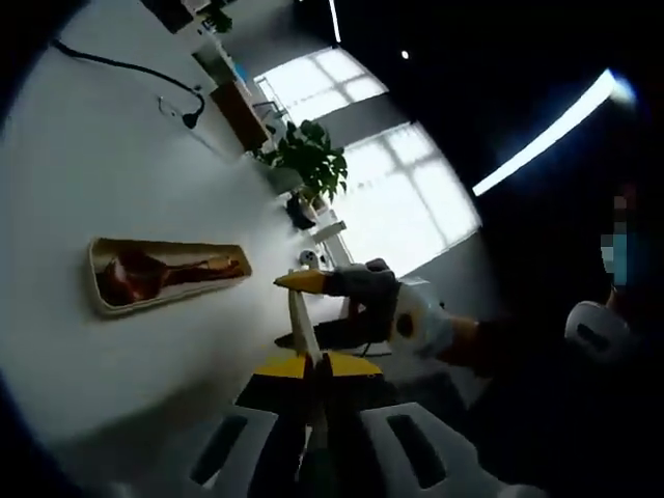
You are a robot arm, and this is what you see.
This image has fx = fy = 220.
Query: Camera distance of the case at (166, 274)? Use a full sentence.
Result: The case at (166, 274) has a depth from the camera of 156 millimetres.
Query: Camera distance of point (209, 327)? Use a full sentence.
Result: Point (209, 327) has a depth from the camera of 201 millimetres.
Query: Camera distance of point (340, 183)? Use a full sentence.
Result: Point (340, 183) has a depth from the camera of 981 millimetres.
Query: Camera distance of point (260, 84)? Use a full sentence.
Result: Point (260, 84) has a depth from the camera of 3053 millimetres.
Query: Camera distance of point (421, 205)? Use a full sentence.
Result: Point (421, 205) has a depth from the camera of 2568 millimetres.
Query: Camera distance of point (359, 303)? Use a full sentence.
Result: Point (359, 303) has a depth from the camera of 264 millimetres.
